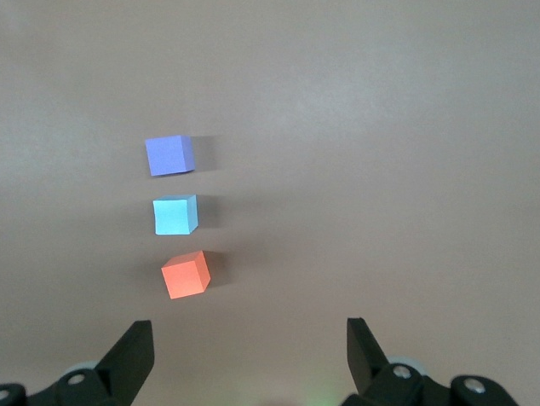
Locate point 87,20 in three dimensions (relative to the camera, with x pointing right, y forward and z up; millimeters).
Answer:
(-313, 563, 312)

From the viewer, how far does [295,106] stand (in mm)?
577

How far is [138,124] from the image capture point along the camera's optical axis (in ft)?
1.94

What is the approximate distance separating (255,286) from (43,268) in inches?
16.58

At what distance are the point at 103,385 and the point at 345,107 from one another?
0.55m

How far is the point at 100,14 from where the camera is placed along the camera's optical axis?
56.1cm

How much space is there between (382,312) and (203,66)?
566mm

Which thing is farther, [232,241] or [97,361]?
[97,361]

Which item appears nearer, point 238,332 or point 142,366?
point 142,366

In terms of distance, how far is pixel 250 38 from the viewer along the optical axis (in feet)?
1.84

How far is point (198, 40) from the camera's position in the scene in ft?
1.85

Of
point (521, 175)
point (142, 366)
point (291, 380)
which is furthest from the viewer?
point (291, 380)

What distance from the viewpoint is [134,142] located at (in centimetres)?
59.8

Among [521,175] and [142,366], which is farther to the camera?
[521,175]

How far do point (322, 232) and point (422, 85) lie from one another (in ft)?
1.02

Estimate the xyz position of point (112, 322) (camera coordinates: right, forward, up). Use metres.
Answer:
(-0.320, 0.664, -0.243)

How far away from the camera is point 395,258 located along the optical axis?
620 millimetres

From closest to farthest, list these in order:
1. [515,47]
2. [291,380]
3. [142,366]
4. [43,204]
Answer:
[142,366] < [515,47] < [43,204] < [291,380]

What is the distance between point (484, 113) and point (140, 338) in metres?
0.64

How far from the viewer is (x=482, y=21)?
0.54m

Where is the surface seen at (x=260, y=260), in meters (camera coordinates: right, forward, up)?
(-0.019, 0.631, -0.110)

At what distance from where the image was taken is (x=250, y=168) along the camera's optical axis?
1.968ft

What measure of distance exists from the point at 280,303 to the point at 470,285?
367 millimetres
